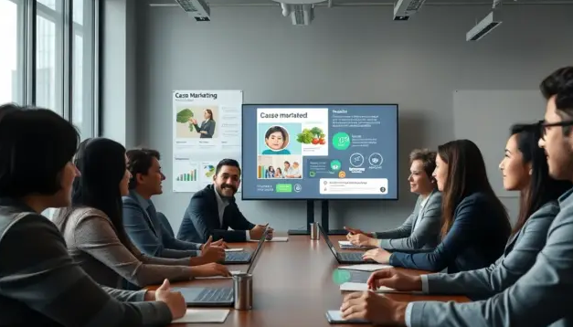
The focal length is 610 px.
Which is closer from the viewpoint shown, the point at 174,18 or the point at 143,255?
the point at 143,255

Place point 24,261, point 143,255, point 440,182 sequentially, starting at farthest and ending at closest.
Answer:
1. point 440,182
2. point 143,255
3. point 24,261

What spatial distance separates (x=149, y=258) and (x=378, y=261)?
1.10 m

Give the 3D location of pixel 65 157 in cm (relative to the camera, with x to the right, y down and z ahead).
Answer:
(-60, -2, 165)

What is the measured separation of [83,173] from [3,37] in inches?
102

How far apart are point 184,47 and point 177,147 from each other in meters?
1.09

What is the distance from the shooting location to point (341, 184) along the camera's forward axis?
20.6 feet

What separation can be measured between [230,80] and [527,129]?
4487 mm

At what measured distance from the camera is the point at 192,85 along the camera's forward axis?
260 inches

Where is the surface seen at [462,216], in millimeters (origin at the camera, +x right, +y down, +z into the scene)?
(846, 252, 2924)

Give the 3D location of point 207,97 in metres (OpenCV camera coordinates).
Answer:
(-0.85, -0.72, 6.59)

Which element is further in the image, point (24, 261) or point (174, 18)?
point (174, 18)

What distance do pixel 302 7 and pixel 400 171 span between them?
2058 millimetres

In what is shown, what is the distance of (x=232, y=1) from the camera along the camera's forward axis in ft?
21.7

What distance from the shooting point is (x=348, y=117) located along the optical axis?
6.28 m

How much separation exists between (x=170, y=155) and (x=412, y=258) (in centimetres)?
416

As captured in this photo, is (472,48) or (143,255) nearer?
(143,255)

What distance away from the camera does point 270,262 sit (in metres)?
3.16

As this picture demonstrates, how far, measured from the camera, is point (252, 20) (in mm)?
6612

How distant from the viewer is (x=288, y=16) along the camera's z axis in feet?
21.7

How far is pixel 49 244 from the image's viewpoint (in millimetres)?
1485

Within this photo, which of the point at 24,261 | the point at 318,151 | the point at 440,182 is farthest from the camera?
the point at 318,151

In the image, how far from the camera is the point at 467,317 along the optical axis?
1576 mm
